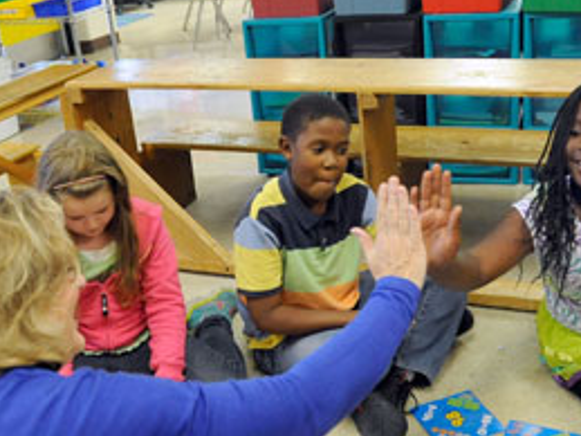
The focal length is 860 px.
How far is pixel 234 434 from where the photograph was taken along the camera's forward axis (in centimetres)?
101

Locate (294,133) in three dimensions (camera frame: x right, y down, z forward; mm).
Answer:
(16, -221, 2287)

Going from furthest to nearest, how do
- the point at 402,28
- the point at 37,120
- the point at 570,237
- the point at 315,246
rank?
1. the point at 37,120
2. the point at 402,28
3. the point at 315,246
4. the point at 570,237

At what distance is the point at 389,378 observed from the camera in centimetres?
229

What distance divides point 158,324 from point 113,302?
135mm

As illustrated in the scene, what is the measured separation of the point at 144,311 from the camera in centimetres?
238

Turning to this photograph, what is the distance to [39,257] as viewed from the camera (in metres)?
1.07

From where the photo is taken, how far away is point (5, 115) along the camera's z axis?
3393 mm

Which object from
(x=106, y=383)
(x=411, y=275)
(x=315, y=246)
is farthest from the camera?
(x=315, y=246)

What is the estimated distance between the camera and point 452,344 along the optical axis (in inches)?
101

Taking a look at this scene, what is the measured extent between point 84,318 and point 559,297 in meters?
1.25

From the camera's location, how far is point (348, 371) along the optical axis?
3.74 ft

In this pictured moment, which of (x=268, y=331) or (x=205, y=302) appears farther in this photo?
(x=205, y=302)

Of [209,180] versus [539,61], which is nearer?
[539,61]

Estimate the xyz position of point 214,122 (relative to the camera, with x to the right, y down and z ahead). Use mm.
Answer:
(-332, -426, 3949)

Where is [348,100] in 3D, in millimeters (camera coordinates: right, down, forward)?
(276, -543, 3984)

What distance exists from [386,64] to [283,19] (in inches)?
37.7

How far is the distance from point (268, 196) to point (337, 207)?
19cm

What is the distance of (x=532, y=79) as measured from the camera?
2.66 meters

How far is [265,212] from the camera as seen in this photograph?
2.34 metres

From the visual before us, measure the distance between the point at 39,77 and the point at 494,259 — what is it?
2.40m

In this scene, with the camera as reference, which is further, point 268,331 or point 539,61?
point 539,61

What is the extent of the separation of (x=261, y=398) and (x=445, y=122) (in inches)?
115
